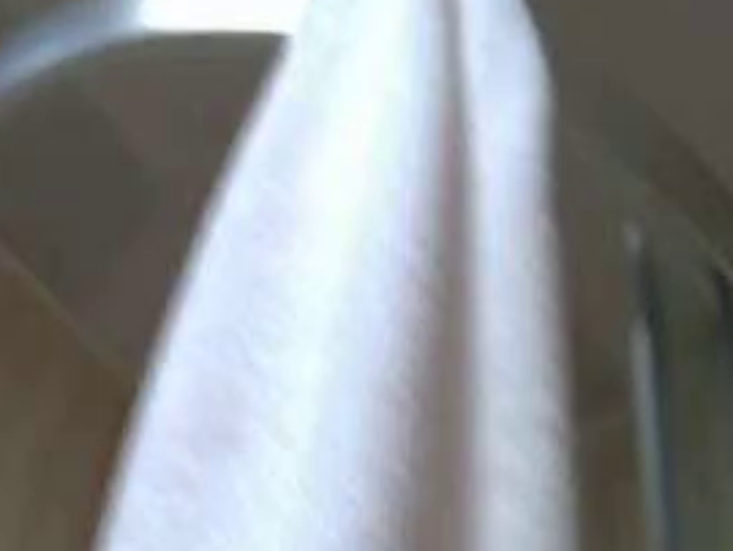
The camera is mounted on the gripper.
The surface at column 42, row 355 sits 1.234 m from the camera.
The surface at column 69, row 34 sits 0.669 m from the camera.
The surface at column 666, row 257 sits 0.705 m from the camera.
The surface at column 80, row 413 sits 1.248 m from the camera.
The surface at column 94, row 347 sits 1.301 m from the camera.
